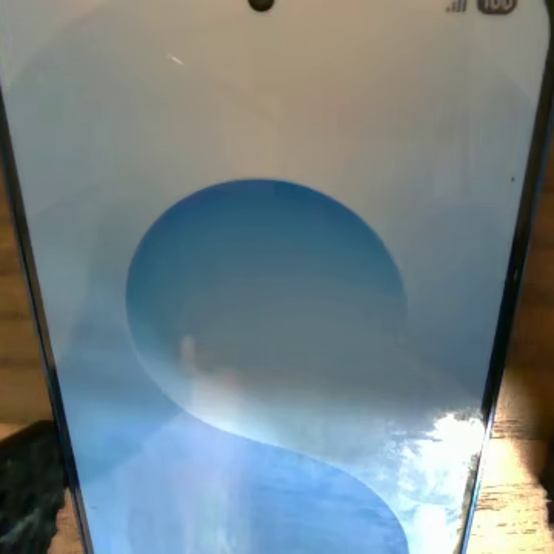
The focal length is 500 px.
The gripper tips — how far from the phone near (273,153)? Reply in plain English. The gap from the gripper tips to the phone near (273,153) is around 5.8 cm.
